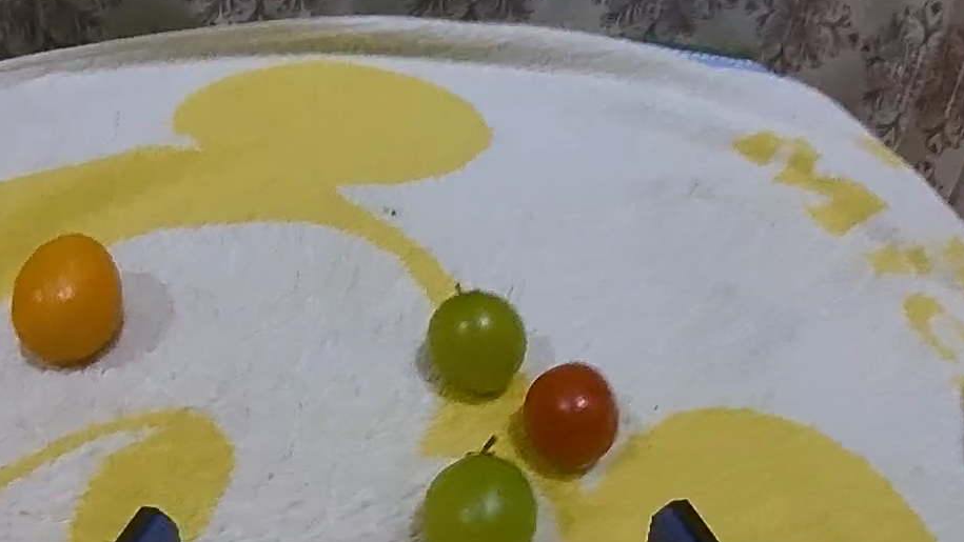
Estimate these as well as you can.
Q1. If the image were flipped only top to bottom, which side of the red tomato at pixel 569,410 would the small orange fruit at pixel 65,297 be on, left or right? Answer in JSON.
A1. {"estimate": "left"}

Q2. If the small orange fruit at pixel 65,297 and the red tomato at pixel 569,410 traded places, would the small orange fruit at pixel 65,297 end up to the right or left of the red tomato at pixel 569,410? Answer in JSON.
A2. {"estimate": "right"}

